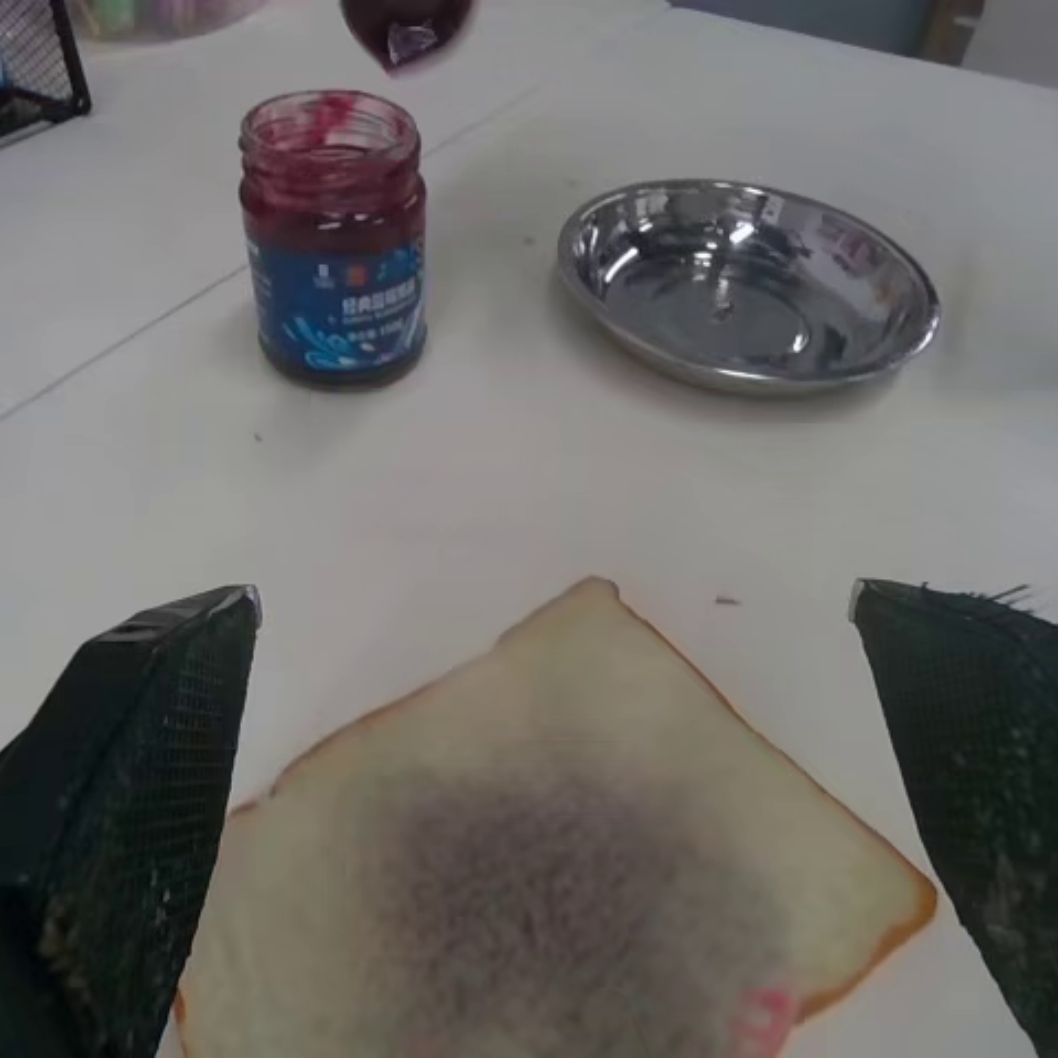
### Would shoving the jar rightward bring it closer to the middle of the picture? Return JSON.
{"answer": "yes"}

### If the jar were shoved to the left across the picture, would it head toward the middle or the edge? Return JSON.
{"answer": "the edge"}

